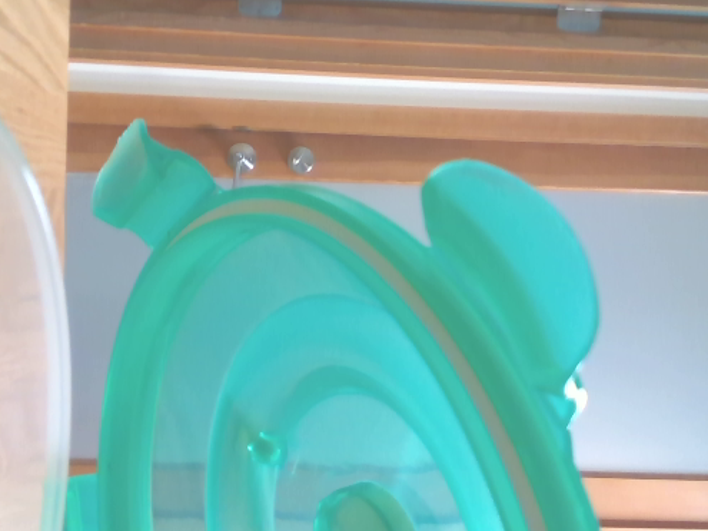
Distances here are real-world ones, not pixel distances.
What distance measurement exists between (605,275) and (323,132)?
616 mm

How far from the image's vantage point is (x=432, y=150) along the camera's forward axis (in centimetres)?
170.1

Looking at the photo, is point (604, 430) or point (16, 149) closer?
point (16, 149)

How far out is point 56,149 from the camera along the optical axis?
17.07 inches

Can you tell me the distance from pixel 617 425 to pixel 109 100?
1.166 meters

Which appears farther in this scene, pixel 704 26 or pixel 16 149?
pixel 704 26

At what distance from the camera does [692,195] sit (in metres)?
1.720

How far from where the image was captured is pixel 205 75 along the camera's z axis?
1.569 meters

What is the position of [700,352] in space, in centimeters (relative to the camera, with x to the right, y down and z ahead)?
(67.4, 17.0, 172.8)

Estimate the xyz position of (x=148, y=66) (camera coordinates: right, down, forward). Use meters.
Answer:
(-0.366, -0.354, 1.531)

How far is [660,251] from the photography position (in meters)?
1.719

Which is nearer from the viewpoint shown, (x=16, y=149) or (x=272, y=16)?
(x=16, y=149)

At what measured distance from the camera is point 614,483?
1.719 meters

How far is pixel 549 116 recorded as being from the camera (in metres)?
1.687

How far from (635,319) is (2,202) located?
59.83 inches

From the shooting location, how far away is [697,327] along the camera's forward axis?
1.726m

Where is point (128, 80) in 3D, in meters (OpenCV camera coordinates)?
(-0.420, -0.344, 1.603)

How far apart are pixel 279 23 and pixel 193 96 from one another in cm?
24.1

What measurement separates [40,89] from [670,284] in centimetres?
152.4

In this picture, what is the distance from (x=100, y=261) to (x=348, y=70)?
0.603m

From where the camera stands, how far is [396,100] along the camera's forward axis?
1657mm
